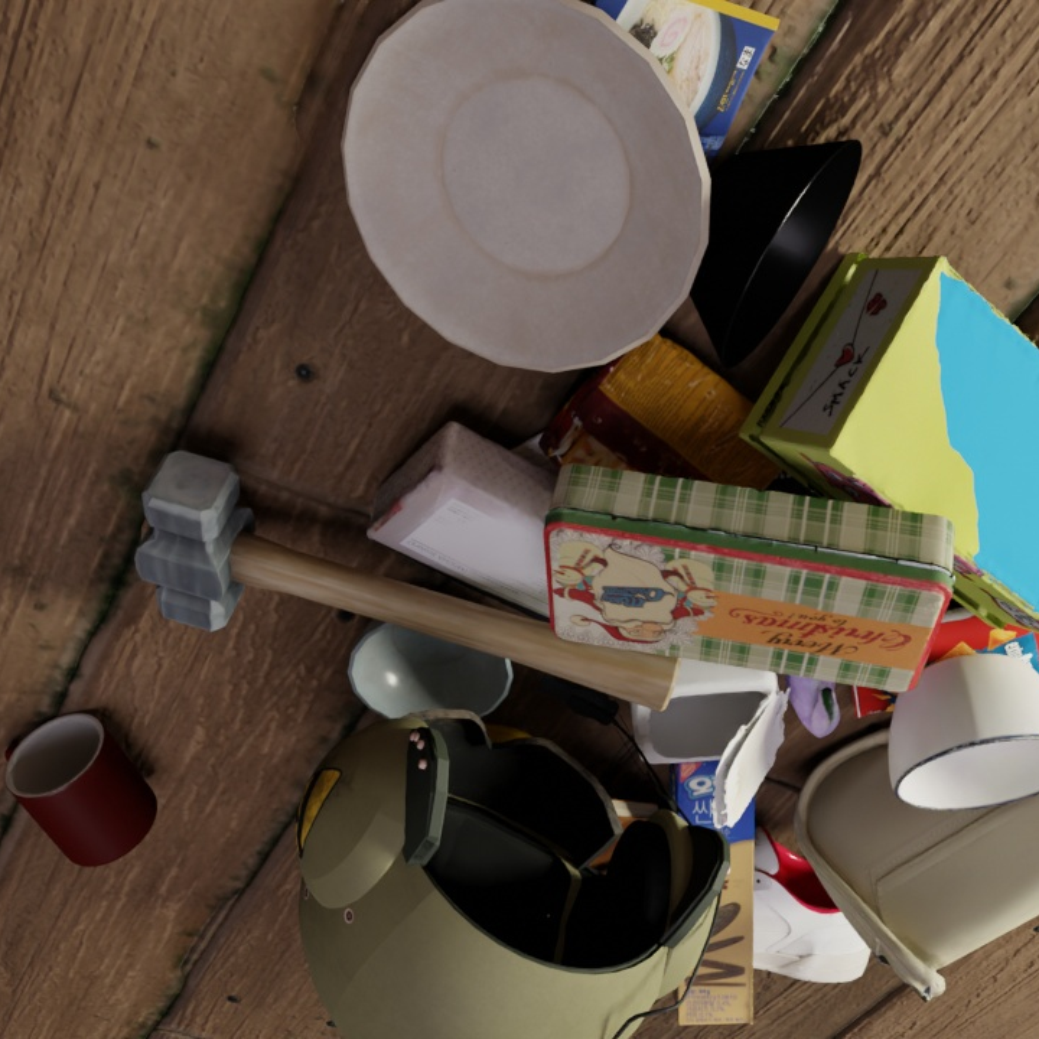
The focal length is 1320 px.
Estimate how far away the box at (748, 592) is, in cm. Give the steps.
Edge pixels: (544, 535), (953, 597)
Real span: about 21.7 cm
Apparent span = sqrt((953 - 544)^2 + (597 - 535)^2) = 414 px
Distance from the camera = focal length * real span / apparent span = 1320 * 21.7 / 414 = 69.2 cm
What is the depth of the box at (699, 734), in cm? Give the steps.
Edge pixels: (717, 663), (717, 827)
Real span: about 10.5 cm
Apparent span = 827 - 663 = 164 px
Distance from the camera = focal length * real span / apparent span = 1320 * 10.5 / 164 = 84.5 cm
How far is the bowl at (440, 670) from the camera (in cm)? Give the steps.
Edge pixels: (349, 656), (502, 702)
Real span: about 10.5 cm
Apparent span = sqrt((502 - 349)^2 + (702 - 656)^2) = 160 px
Distance from the camera = focal length * real span / apparent span = 1320 * 10.5 / 160 = 86.6 cm
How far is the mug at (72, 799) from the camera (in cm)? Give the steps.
Edge pixels: (33, 729), (133, 850)
Real span: about 11.2 cm
Apparent span = sqrt((133 - 33)^2 + (850 - 729)^2) = 157 px
Distance from the camera = focal length * real span / apparent span = 1320 * 11.2 / 157 = 94.2 cm
